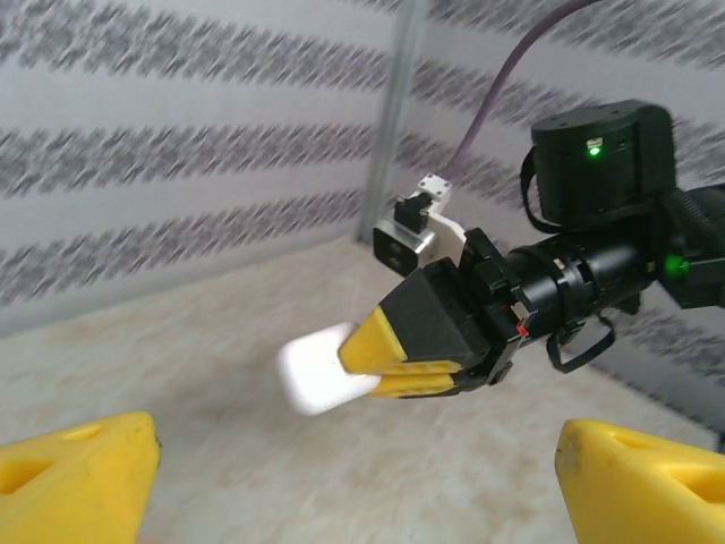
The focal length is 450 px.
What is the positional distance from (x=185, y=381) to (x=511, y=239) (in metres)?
0.597

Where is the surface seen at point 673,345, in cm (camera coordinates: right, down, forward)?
(49.2, 10.7, 68.1)

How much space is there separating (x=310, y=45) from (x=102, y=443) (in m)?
0.738

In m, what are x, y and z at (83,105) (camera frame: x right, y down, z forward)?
(-0.311, -0.194, 0.504)

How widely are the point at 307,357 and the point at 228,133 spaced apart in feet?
1.677

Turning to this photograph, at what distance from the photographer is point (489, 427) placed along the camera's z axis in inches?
21.51

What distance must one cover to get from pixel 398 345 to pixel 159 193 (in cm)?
50.7

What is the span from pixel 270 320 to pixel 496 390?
0.336 metres

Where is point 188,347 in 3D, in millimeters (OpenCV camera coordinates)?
(-215, 93, 576)

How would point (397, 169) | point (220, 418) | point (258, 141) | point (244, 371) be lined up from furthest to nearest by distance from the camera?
point (397, 169) → point (258, 141) → point (244, 371) → point (220, 418)

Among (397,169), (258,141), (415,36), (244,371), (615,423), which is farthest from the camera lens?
(397,169)

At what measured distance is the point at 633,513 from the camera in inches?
2.67

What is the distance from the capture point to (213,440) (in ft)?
1.506

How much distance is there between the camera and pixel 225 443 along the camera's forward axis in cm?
45.8

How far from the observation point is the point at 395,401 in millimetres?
557

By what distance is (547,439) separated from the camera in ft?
1.792

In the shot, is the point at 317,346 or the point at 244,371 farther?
the point at 244,371

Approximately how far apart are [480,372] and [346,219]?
72.7 centimetres

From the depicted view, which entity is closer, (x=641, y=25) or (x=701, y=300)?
(x=701, y=300)

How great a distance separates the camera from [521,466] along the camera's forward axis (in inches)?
19.77

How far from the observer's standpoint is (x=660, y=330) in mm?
688

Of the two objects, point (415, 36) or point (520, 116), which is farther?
point (415, 36)

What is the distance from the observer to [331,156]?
850mm
